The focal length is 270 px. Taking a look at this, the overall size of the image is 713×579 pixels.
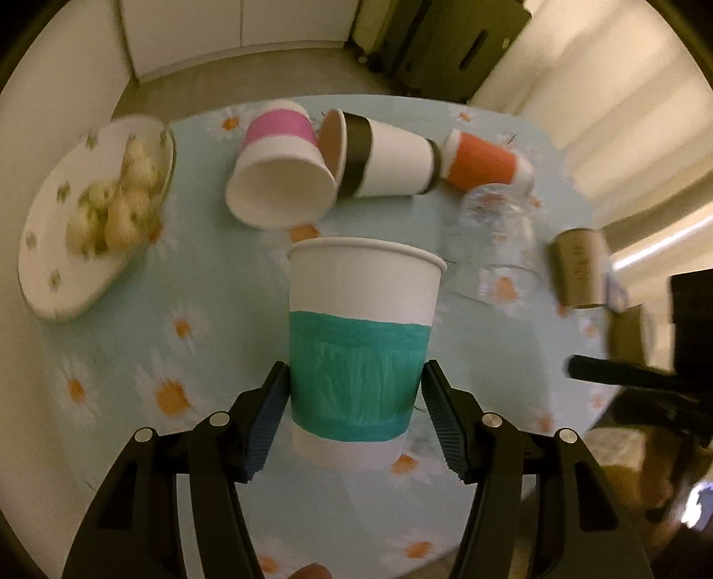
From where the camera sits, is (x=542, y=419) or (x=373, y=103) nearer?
(x=542, y=419)

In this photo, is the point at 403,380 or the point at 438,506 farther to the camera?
the point at 438,506

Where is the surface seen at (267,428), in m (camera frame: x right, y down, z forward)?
(-0.030, 0.044, 0.082)

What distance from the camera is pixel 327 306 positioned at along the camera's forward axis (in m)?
0.10

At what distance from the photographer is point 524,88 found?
0.67m

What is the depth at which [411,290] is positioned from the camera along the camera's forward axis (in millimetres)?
99

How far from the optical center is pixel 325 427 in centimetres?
9.7

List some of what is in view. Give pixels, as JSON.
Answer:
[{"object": "teal-band cup", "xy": [361, 348]}]

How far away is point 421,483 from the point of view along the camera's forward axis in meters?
0.18

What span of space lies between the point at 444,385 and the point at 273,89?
3.643ft

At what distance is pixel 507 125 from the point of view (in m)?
0.34

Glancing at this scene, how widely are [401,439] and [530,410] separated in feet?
0.66

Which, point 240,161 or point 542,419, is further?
point 542,419

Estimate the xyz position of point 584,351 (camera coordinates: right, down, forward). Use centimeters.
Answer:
(29.7, 7.0, 26.3)

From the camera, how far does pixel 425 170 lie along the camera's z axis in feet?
0.66

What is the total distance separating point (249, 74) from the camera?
0.77m

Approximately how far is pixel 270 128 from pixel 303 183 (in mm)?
47

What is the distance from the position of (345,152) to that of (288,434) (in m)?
0.20
